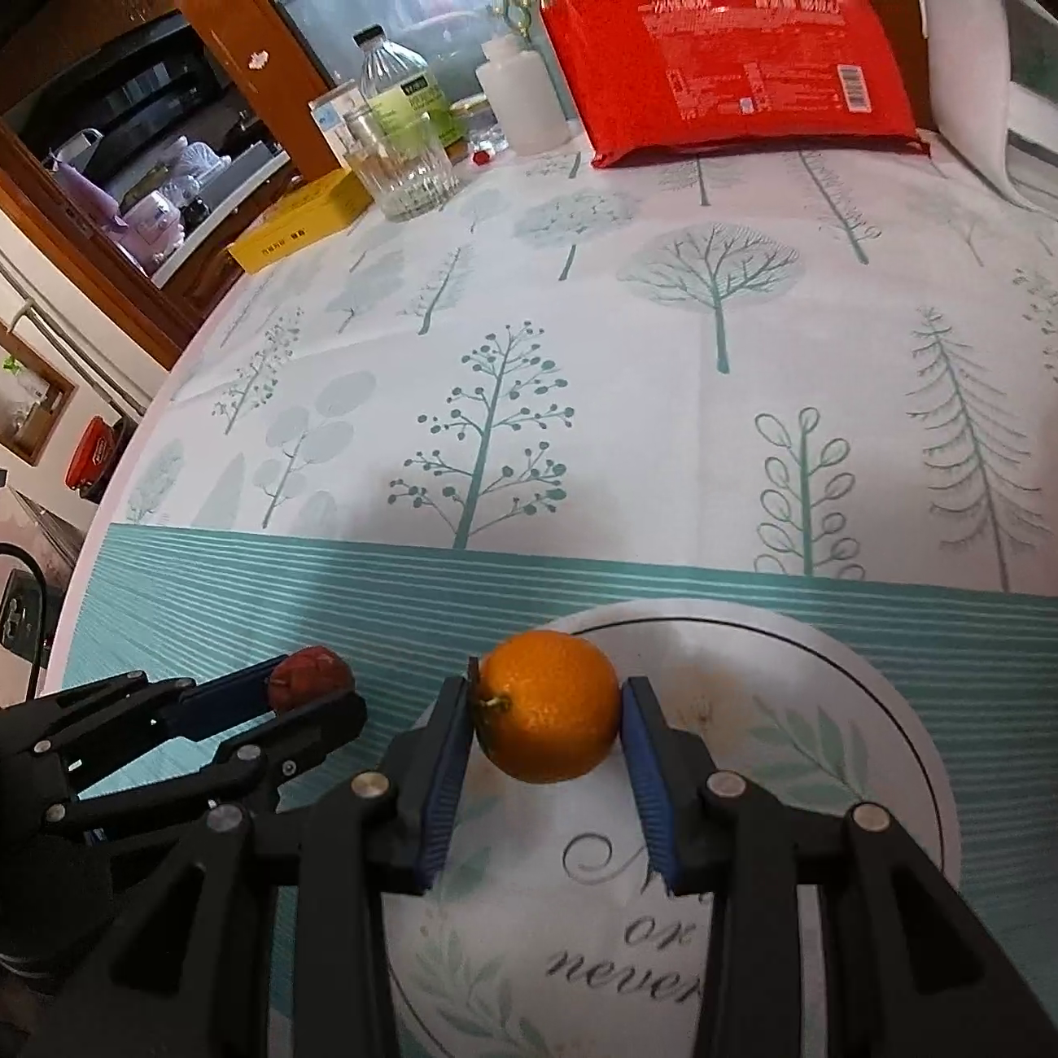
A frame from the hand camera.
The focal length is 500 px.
Q: Would the tangerine seen at (545, 706) be too wide to fit between fingers spread 0.73 in apart? Write 1 for yes and 0 for no.
A: 1
Q: To get to the tangerine seen at (545, 706) in this view, which way must the red fruit seen at (310, 674) slide, left or right?
A: Right
